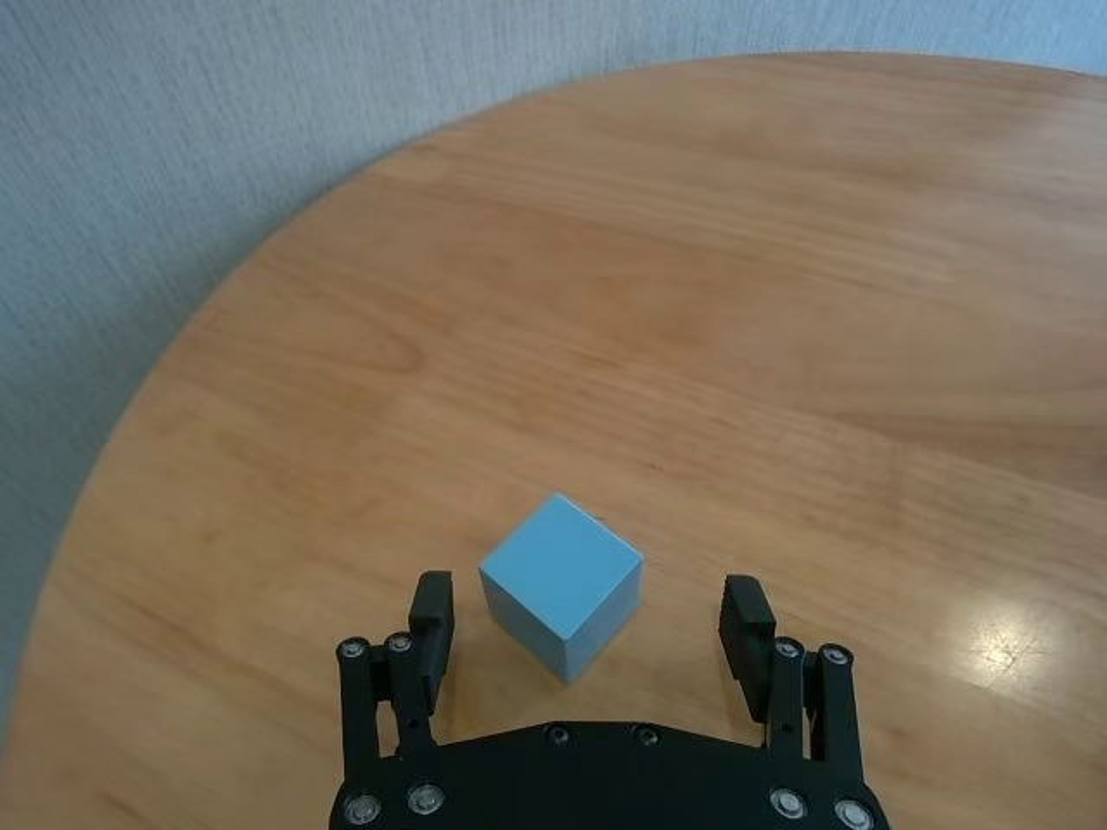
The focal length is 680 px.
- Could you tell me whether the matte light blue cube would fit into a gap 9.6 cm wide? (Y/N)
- Y
